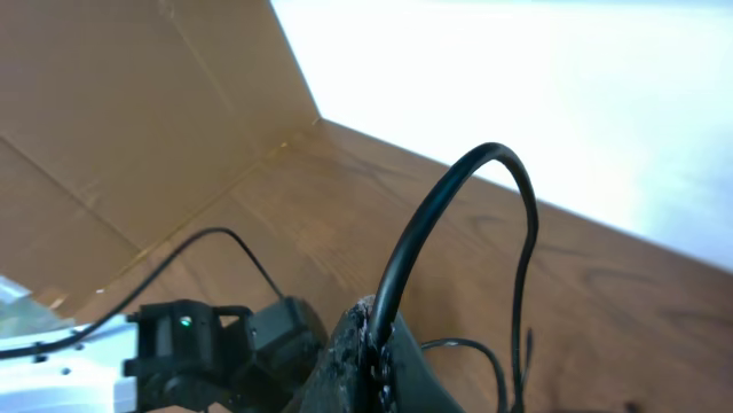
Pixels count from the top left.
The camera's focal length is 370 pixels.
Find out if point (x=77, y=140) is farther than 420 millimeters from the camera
Yes.
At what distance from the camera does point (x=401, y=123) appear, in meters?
0.85
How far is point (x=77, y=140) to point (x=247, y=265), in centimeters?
43
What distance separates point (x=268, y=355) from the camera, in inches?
13
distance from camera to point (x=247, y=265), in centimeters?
81
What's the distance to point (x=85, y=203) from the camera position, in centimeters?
81
